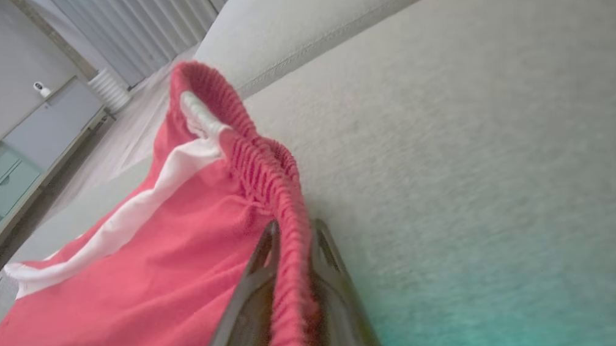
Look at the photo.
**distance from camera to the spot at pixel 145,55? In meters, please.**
3.56

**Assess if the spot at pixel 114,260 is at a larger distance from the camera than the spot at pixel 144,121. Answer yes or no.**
no

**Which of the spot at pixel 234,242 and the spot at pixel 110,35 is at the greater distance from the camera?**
spot at pixel 110,35

